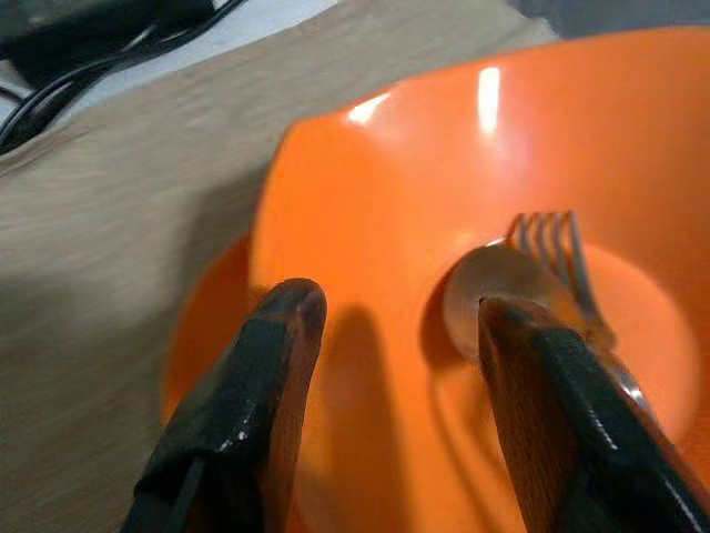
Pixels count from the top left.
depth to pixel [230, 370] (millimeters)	67
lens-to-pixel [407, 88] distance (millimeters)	166
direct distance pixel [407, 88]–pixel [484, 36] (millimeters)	154
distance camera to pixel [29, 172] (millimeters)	250
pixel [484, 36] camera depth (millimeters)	280
